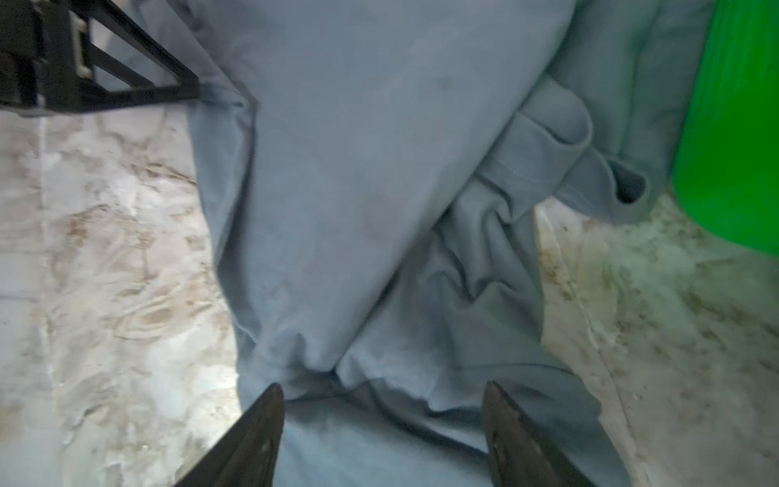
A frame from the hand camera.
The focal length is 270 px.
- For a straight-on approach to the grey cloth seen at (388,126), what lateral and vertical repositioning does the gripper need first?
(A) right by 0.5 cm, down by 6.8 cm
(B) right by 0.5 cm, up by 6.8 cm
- B
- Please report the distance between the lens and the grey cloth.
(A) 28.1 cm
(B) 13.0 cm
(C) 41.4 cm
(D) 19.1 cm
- D
